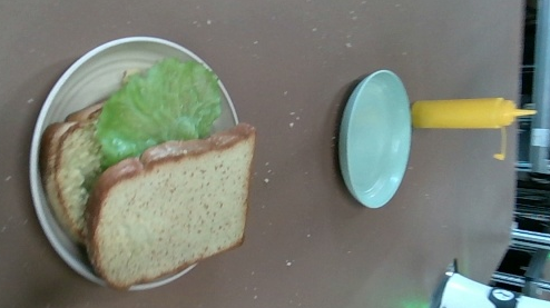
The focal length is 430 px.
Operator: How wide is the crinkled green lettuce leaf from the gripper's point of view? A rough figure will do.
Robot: Probably around 5 cm.
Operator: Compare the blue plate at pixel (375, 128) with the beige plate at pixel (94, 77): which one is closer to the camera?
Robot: It's the beige plate.
